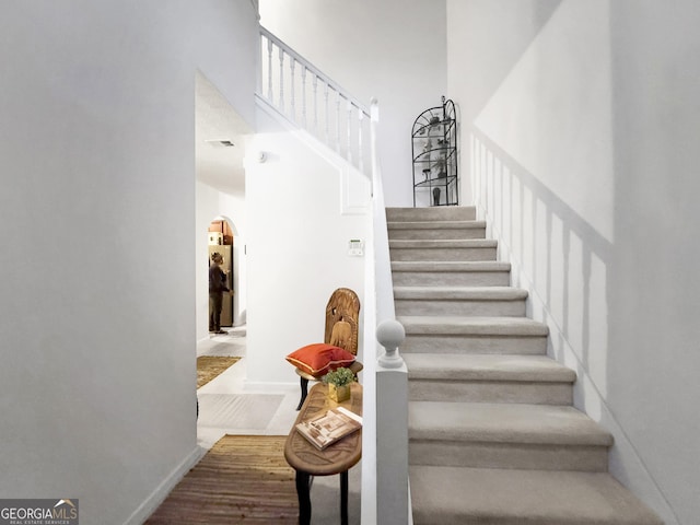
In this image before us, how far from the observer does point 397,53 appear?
5.06 meters

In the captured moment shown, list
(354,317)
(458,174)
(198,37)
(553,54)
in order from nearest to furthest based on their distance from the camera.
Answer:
(553,54) → (198,37) → (354,317) → (458,174)

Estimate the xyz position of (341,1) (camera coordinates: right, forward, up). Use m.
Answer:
(-0.12, 5.05, 3.97)

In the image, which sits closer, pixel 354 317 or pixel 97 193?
pixel 97 193

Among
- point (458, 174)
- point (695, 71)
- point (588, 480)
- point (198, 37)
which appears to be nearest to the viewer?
point (695, 71)

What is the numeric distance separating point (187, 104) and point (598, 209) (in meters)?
2.43

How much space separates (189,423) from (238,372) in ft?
6.66

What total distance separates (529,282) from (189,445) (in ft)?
8.06

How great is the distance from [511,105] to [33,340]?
9.77 ft

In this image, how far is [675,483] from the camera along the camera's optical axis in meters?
1.10

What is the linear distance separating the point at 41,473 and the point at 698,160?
2.40m

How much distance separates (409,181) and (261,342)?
3245 millimetres

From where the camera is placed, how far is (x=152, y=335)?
179 cm

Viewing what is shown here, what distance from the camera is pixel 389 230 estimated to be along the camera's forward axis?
2.98m

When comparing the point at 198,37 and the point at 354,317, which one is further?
the point at 354,317

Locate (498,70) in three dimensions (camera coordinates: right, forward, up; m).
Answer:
(1.20, 2.69, 1.56)

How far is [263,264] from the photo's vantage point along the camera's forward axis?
355cm

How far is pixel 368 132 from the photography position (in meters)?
5.10

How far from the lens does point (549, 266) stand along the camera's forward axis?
1928mm

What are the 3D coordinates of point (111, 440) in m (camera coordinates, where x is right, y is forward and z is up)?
(-1.07, 1.49, -0.80)

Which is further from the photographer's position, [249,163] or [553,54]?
[249,163]

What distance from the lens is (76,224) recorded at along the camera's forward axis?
133 centimetres

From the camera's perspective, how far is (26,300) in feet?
3.69
